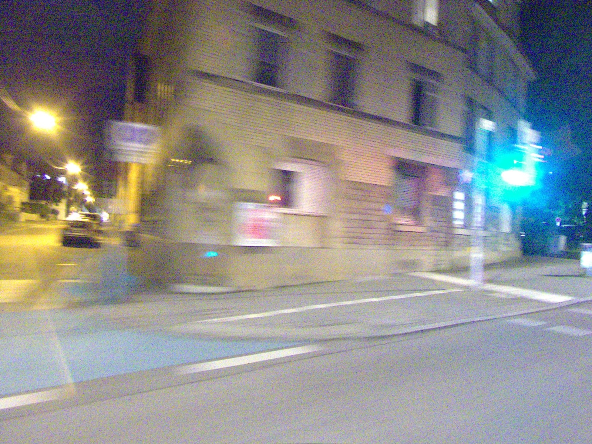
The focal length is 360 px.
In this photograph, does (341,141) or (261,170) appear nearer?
(261,170)

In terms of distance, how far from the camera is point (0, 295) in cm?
796

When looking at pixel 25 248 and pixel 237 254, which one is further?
pixel 25 248

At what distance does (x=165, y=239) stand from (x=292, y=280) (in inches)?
149

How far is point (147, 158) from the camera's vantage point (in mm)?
8034

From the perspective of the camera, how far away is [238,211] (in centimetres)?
897

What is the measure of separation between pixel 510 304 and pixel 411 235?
16.7 feet

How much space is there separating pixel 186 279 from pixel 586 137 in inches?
794

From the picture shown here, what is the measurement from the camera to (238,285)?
8997 millimetres

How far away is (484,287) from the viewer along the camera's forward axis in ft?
30.4

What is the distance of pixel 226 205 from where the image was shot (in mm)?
9117

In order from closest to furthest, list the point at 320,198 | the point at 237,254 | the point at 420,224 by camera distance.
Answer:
the point at 237,254
the point at 320,198
the point at 420,224

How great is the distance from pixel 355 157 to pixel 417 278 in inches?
151

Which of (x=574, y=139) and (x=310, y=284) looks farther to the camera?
(x=574, y=139)

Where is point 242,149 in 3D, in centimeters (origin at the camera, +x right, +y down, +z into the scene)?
(-132, -172, 913)

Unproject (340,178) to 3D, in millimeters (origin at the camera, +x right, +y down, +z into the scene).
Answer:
(1276, -1202, 10437)

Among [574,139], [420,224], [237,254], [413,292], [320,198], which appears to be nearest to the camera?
[413,292]

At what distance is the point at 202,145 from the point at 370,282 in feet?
18.0

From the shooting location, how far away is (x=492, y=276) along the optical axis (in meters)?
11.3

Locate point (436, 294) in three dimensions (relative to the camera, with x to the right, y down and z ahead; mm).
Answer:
(3277, 1614, 8312)

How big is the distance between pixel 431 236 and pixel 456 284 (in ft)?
11.6

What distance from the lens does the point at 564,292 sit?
27.8 feet

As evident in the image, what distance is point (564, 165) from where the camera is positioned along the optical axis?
62.9ft
